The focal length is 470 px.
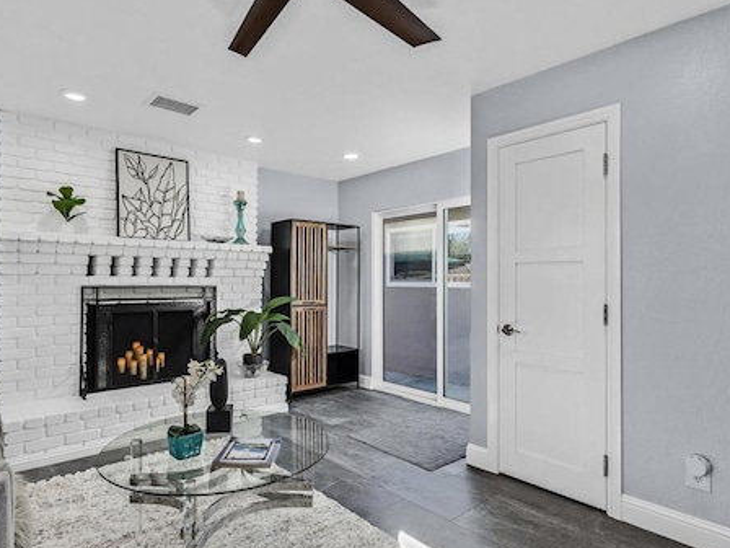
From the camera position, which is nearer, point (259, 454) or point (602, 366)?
point (259, 454)

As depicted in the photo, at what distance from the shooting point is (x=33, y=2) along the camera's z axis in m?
2.01

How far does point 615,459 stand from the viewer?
2.51m

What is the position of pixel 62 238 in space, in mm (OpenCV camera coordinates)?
(-2256, -261, 3356)

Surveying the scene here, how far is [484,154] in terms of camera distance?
3094mm

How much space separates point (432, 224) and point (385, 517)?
10.2 feet

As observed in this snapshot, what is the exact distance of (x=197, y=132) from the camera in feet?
12.6

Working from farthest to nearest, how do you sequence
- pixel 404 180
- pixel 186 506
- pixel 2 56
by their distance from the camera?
pixel 404 180, pixel 2 56, pixel 186 506

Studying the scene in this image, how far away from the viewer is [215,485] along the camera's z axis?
1.81 metres

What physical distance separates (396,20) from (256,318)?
2.83m

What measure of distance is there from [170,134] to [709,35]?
11.7ft

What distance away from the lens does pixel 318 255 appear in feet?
16.5

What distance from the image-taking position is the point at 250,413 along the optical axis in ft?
9.10

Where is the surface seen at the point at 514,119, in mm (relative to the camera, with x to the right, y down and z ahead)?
(896, -937, 2961)

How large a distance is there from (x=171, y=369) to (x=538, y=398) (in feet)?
9.63

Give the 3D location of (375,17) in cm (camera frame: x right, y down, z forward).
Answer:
(4, -100, 186)

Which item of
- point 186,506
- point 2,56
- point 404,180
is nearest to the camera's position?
point 186,506

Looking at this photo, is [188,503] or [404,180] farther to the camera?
[404,180]

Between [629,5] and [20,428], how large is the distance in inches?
161

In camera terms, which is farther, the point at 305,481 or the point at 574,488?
the point at 574,488

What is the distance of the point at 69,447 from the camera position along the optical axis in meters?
3.08

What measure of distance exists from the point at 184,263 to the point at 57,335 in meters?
1.14

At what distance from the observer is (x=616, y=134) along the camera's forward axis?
2548 mm
